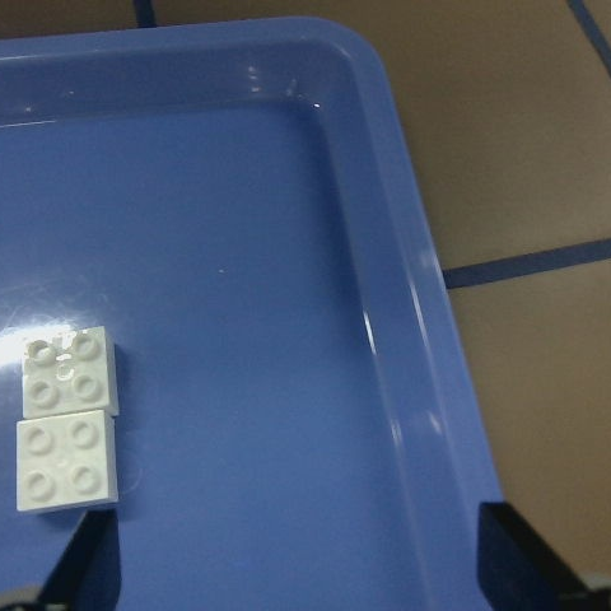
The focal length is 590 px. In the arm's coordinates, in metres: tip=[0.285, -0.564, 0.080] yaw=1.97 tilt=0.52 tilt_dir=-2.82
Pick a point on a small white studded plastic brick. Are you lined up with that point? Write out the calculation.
Small white studded plastic brick: pixel (65, 452)
Going straight down, the gripper lands at: (275, 530)
Error right in the image ≈ -0.077 m
Error up in the image ≈ 0.027 m
Image right, in the arm's axes = (cos(yaw), sin(yaw)) = (cos(1.97), sin(1.97)) = (-0.389, 0.921)
Image up, in the arm's axes = (-sin(yaw), cos(yaw)) = (-0.921, -0.389)
Move = error right × image right + error up × image up = -0.077 × (-0.389, 0.921) + 0.027 × (-0.921, -0.389) = (0.005, -0.081) m
New position = tip + move = (0.285, -0.564) + (0.005, -0.081) = (0.290, -0.645) m
Length of the move = √(0.005² + (-0.081)²) = 0.081 m
Lined up (within 0.02 m)? 0.081 ≥ 0.02, so no
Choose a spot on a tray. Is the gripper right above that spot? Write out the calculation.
Tray: pixel (195, 190)
Going straight down, the gripper lands at: (275, 530)
Error right in the image ≈ -0.033 m
Error up in the image ≈ 0.150 m
Image right, in the arm's axes = (cos(yaw), sin(yaw)) = (cos(1.97), sin(1.97)) = (-0.389, 0.921)
Image up, in the arm's axes = (-sin(yaw), cos(yaw)) = (-0.921, -0.389)
Move = error right × image right + error up × image up = -0.033 × (-0.389, 0.921) + 0.150 × (-0.921, -0.389) = (-0.125, -0.089) m
New position = tip + move = (0.285, -0.564) + (-0.125, -0.089) = (0.160, -0.653) m
Length of the move = √((-0.125)² + (-0.089)²) = 0.153 m
Lined up (within 0.02 m)? 0.153 ≥ 0.02, so no
